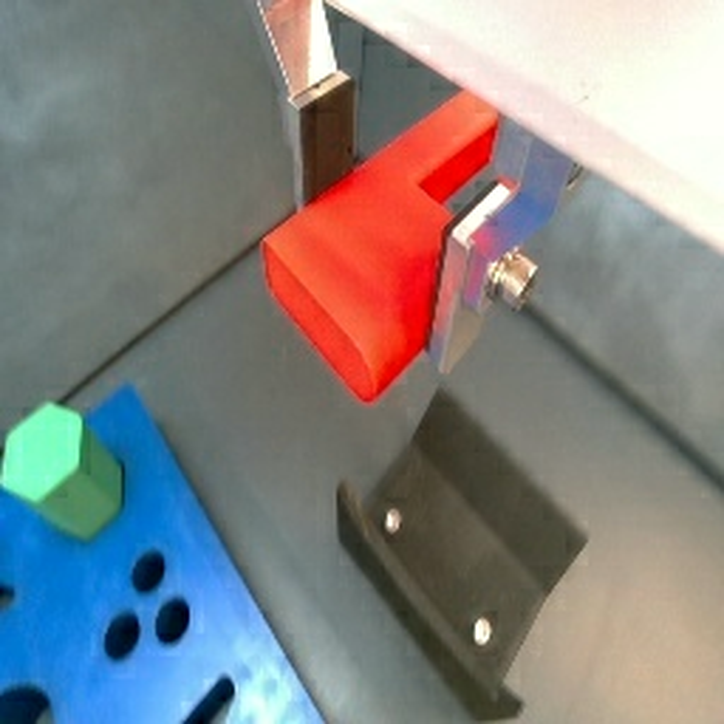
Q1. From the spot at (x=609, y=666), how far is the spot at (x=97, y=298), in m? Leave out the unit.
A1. 0.415

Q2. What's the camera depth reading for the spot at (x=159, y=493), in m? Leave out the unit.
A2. 0.268

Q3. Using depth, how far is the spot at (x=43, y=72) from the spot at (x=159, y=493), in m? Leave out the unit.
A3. 0.248

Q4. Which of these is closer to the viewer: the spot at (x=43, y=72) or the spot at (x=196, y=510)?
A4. spot at (x=196, y=510)

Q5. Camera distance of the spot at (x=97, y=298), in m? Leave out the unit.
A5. 0.349

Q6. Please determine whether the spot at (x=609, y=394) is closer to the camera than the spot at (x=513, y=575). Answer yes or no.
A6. No.

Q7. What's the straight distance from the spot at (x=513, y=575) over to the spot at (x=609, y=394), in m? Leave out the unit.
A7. 0.151

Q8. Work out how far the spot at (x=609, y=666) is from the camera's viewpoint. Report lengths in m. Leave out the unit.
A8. 0.278

